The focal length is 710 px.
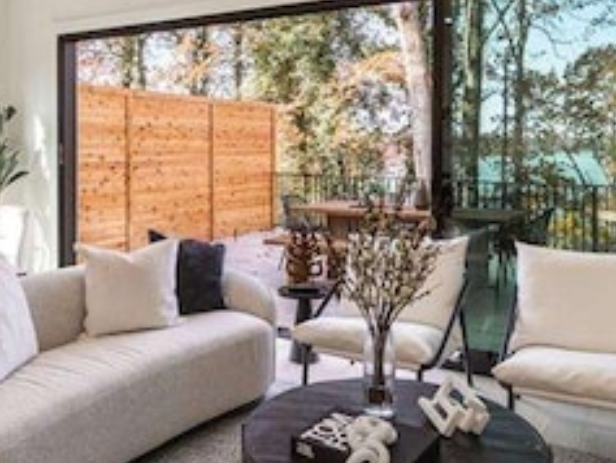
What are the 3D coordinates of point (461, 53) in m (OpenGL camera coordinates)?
(0.88, 1.04, -4.02)

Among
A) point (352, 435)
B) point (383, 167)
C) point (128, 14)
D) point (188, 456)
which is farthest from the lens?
point (383, 167)

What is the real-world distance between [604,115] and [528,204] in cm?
61

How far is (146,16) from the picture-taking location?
5205mm

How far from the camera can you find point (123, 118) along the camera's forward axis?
6.18 metres

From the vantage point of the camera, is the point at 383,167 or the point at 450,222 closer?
the point at 450,222

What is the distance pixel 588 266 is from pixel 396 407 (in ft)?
4.61

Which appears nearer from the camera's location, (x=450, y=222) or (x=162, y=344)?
(x=162, y=344)

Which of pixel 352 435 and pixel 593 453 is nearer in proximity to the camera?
pixel 352 435

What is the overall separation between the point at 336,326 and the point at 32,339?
141 centimetres

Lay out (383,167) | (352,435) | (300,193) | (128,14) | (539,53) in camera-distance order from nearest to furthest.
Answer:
1. (352,435)
2. (539,53)
3. (128,14)
4. (383,167)
5. (300,193)

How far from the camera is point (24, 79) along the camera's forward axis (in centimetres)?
612

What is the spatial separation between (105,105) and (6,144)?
38.1 inches

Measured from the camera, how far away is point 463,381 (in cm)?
392

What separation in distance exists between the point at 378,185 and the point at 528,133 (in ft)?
7.58

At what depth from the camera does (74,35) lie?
5.74 meters

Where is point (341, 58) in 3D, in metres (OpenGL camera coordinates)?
(0.33, 1.77, -6.99)

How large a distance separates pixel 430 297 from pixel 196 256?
125 centimetres

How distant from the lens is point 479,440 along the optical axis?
7.63 feet

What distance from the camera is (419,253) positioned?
8.69 ft

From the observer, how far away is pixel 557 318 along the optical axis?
341 centimetres

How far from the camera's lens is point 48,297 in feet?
11.0

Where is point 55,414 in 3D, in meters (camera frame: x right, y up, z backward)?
(-0.90, -0.64, -2.56)
